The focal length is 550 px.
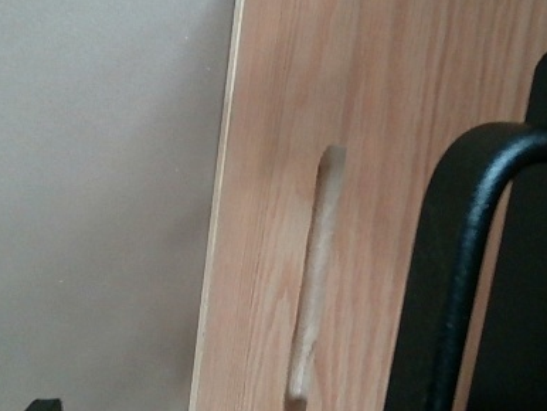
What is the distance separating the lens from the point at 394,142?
6.68 inches

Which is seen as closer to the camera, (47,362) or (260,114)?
(260,114)

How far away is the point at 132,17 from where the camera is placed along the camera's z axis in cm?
30.0

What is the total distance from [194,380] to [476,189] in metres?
0.301

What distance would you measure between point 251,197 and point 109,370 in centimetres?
15.2

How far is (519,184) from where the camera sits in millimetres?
119

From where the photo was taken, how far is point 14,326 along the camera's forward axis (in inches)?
12.41

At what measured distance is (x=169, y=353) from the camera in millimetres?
354

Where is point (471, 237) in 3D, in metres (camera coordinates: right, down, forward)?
(0.034, 0.005, 0.095)

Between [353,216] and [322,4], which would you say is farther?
[322,4]

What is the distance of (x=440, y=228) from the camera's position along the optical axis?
0.101 meters

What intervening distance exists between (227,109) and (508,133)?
244mm

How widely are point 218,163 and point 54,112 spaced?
0.097 metres

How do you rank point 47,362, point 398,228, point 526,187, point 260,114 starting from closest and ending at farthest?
1. point 526,187
2. point 398,228
3. point 260,114
4. point 47,362

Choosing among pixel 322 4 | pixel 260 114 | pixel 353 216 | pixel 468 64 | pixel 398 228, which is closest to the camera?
pixel 468 64

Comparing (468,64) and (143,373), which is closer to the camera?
(468,64)

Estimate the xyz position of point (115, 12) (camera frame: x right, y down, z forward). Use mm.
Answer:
(-86, -105, 296)

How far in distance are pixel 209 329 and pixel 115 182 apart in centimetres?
10.7

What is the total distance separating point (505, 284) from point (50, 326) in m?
0.278

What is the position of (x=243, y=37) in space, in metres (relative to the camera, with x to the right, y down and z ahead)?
(-0.017, -0.095, 0.312)

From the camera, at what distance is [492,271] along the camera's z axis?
12.5cm

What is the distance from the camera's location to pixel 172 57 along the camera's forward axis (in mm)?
312

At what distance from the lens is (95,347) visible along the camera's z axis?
33.5 centimetres
